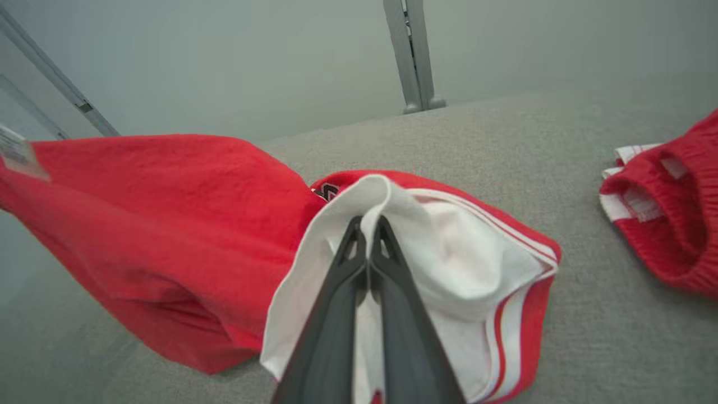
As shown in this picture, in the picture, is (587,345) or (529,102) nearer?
(587,345)

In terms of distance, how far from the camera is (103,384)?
22.0cm

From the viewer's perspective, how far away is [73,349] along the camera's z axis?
261 millimetres

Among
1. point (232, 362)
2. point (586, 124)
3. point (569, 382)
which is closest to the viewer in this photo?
point (569, 382)

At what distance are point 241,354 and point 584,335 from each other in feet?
0.684

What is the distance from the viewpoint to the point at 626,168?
18.0cm

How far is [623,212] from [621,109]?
156mm

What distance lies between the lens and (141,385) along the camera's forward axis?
207 mm

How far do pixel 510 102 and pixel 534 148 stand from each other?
0.332 feet

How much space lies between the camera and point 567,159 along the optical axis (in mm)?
231

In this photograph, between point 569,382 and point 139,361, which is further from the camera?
point 139,361

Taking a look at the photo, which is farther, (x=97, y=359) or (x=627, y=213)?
(x=97, y=359)

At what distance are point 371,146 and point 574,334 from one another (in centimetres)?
25.5

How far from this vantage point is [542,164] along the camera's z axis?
235mm

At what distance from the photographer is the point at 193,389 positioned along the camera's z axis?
0.628 ft

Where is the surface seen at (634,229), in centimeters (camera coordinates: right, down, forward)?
(17.2, 1.9, 16.7)

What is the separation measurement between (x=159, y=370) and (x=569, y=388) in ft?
0.904

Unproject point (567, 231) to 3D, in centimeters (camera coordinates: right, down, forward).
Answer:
(14.2, 2.2, 18.6)

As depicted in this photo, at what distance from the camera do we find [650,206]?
0.562 feet

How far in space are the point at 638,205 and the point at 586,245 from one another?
45 mm

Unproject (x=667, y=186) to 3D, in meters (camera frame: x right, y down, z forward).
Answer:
(0.190, -0.008, 0.161)

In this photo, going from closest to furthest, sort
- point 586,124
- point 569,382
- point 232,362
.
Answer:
point 569,382 < point 232,362 < point 586,124

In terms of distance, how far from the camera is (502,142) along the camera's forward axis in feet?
0.889
